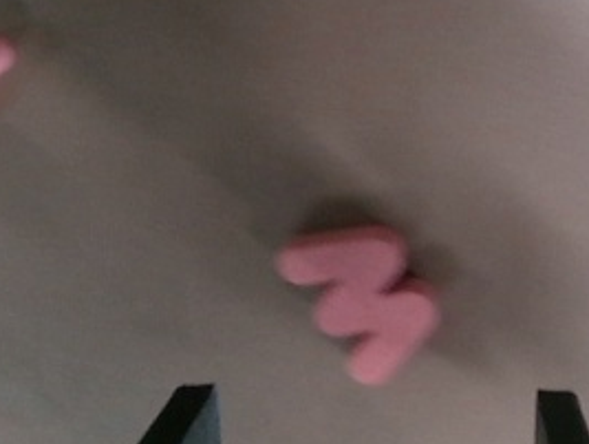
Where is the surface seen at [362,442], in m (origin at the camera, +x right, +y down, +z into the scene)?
(0.017, 0.052, 0.209)

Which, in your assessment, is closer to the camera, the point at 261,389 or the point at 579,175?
the point at 579,175

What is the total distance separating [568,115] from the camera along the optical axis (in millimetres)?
169

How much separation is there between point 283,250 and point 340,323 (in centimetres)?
2.0

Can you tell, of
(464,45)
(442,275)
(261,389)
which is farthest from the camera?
(261,389)

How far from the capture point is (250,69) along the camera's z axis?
0.181 m

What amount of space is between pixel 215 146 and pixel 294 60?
2.6cm

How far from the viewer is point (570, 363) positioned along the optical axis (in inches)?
7.48

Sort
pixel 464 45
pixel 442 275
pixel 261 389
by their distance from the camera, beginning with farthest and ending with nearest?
pixel 261 389
pixel 442 275
pixel 464 45

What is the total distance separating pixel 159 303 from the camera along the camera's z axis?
206 mm

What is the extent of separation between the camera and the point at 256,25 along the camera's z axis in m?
0.177

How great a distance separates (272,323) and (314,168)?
0.039 metres

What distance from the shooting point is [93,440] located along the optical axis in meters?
0.224

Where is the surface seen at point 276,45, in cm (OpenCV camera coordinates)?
(-0.4, -3.7, 17.7)

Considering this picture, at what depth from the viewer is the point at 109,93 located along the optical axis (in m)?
0.189

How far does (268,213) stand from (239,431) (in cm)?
5.7

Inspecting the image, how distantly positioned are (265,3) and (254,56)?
0.038ft

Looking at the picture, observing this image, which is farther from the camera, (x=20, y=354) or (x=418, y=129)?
(x=20, y=354)

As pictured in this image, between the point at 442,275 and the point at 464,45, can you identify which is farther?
the point at 442,275

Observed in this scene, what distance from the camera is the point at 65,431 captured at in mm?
225

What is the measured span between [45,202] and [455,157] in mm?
92

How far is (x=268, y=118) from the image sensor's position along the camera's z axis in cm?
18.4

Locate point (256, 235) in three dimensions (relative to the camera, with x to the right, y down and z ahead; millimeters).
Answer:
(-8, 3, 194)
